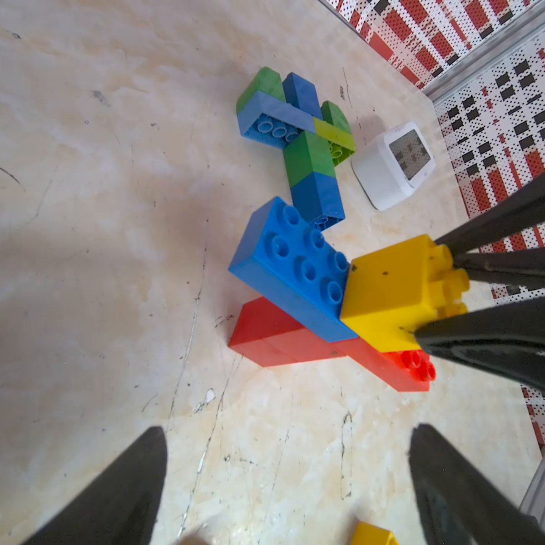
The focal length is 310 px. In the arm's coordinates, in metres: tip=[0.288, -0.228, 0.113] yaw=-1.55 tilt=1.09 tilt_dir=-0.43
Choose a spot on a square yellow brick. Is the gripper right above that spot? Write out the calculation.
Square yellow brick: pixel (406, 286)
Spot straight below the gripper: (166, 437)
Offset right in the picture ≈ 0.034 m
Offset up in the picture ≈ 0.049 m
Picture right, in the arm's axes = (cos(yaw), sin(yaw)) = (cos(-1.55), sin(-1.55)) = (0.021, -1.000)
Picture up, in the arm's axes = (-sin(yaw), cos(yaw)) = (1.000, 0.021)
Move = offset right · picture right + offset up · picture up = 0.034 · (0.021, -1.000) + 0.049 · (1.000, 0.021) = (0.050, -0.033) m
Goal = tip + move = (0.288, -0.228) + (0.050, -0.033) = (0.338, -0.261) m
Distance to move = √(0.050² + (-0.033)²) = 0.060 m
Lined up (within 0.02 m)? 0.060 ≥ 0.02, so no
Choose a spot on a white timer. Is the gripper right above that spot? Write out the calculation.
White timer: pixel (393, 163)
Spot straight below the gripper: (166, 437)
Offset right in the picture ≈ 0.190 m
Offset up in the picture ≈ 0.256 m
Picture right, in the arm's axes = (cos(yaw), sin(yaw)) = (cos(-1.55), sin(-1.55)) = (0.021, -1.000)
Picture up, in the arm's axes = (-sin(yaw), cos(yaw)) = (1.000, 0.021)
Move = offset right · picture right + offset up · picture up = 0.190 · (0.021, -1.000) + 0.256 · (1.000, 0.021) = (0.260, -0.185) m
Goal = tip + move = (0.288, -0.228) + (0.260, -0.185) = (0.548, -0.413) m
Distance to move = √(0.260² + (-0.185)²) = 0.319 m
Lined up (within 0.02 m)? 0.319 ≥ 0.02, so no
